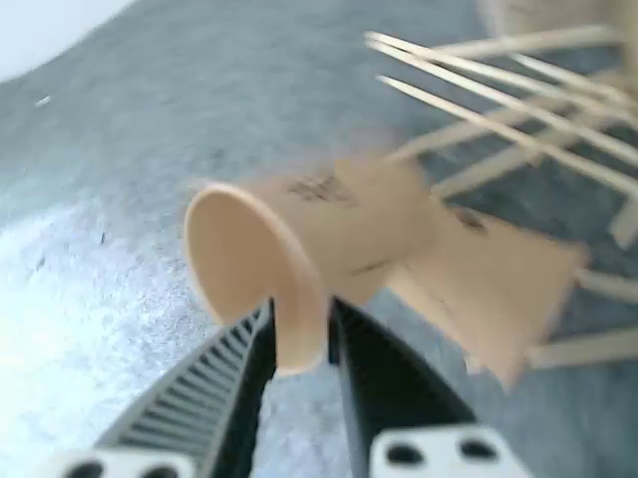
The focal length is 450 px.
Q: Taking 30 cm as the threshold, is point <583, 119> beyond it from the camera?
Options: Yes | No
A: No
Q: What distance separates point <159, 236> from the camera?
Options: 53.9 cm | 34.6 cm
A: 34.6 cm
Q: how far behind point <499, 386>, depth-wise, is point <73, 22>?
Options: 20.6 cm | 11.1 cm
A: 20.6 cm
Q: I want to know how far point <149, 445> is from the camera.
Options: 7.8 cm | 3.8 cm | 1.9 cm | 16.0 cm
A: 7.8 cm
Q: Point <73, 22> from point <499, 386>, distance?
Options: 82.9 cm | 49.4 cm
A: 49.4 cm
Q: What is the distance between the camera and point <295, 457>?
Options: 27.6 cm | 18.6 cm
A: 27.6 cm
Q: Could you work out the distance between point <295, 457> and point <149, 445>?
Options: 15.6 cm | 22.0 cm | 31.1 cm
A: 22.0 cm
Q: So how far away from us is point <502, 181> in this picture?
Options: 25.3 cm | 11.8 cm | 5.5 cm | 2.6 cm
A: 25.3 cm
